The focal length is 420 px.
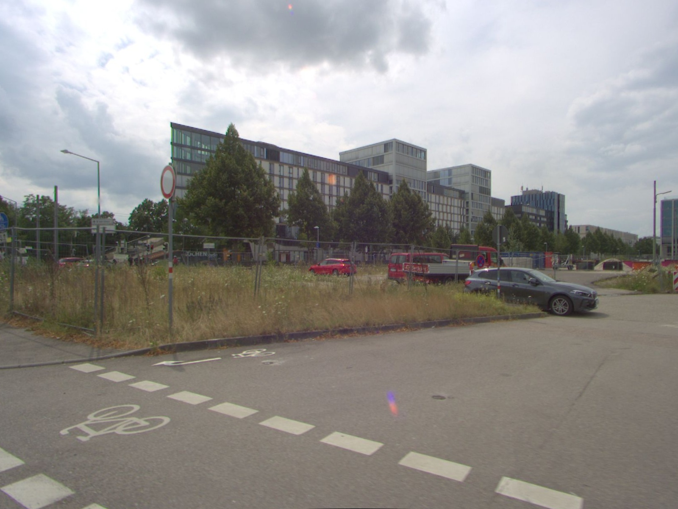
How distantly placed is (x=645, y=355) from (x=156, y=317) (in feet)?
30.1

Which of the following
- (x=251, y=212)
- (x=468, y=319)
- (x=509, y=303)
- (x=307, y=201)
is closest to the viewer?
(x=468, y=319)

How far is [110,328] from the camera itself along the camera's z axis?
25.8 ft

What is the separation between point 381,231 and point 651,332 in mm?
47553

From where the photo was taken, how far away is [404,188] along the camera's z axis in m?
65.2

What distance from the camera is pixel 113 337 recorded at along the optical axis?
7.24m

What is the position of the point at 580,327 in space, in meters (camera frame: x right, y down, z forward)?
(6.31, 1.83, 10.60)

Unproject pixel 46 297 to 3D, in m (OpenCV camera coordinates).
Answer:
(-6.07, 0.87, 8.90)

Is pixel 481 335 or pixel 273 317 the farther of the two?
pixel 481 335

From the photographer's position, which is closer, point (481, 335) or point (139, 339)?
point (139, 339)

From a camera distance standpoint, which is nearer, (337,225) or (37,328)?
(37,328)

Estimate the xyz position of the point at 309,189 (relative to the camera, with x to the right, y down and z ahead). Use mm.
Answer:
(-3592, -7689, 51937)

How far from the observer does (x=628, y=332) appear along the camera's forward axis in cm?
981

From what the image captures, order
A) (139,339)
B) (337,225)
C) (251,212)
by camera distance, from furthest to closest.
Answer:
(337,225) > (251,212) > (139,339)

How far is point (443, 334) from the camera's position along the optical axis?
30.1ft

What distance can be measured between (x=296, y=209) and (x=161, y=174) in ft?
138

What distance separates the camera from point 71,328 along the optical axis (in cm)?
784

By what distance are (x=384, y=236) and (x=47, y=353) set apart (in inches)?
1984

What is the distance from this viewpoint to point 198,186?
42.1 meters

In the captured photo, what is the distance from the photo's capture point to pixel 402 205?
63.1 metres

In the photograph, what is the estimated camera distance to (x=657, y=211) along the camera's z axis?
40.7 m

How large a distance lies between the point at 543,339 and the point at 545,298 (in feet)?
15.5

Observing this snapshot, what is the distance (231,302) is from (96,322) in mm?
2642
